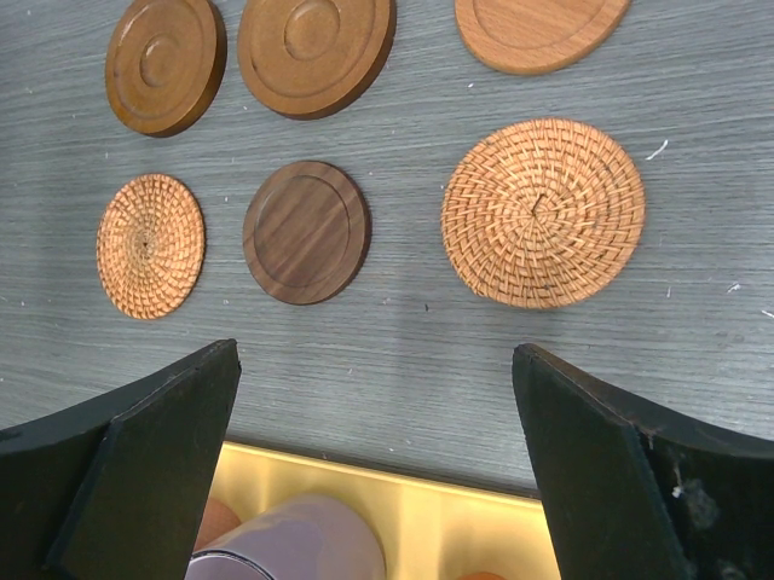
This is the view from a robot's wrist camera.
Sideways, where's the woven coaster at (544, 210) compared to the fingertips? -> Right: 3 in.
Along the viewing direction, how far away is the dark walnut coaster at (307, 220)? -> Around 12 in.
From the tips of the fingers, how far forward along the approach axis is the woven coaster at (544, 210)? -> Around 4 in.
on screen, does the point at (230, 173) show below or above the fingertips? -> Above.
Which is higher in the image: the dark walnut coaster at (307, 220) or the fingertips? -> The dark walnut coaster at (307, 220).
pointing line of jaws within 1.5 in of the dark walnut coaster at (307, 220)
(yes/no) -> No.
